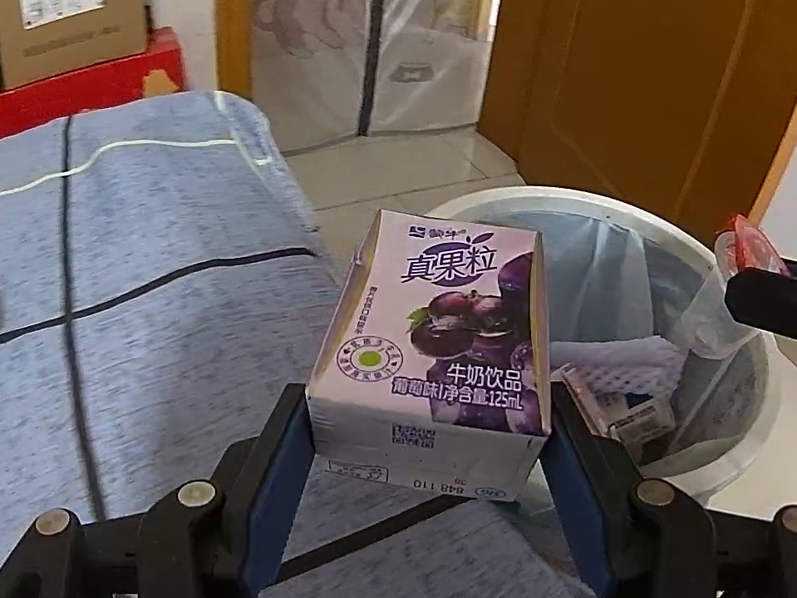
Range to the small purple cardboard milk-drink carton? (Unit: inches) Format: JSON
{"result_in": 4.2}
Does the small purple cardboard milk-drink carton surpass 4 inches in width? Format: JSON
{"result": false}
